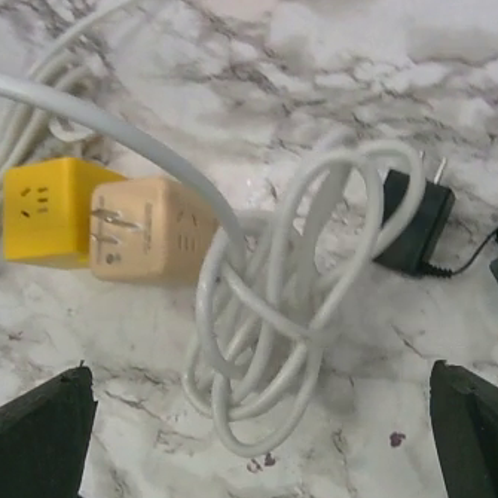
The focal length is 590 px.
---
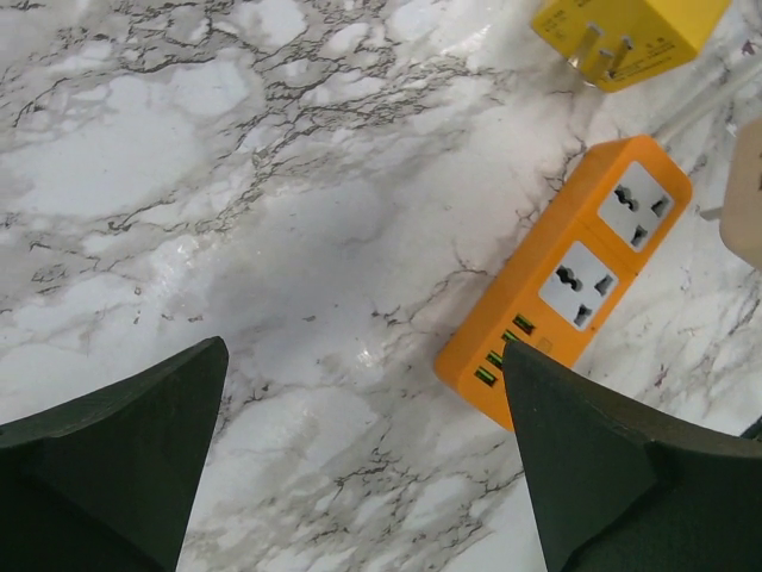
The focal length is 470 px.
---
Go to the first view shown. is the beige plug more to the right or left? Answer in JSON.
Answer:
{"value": "left"}
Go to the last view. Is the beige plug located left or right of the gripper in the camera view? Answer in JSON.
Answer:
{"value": "right"}
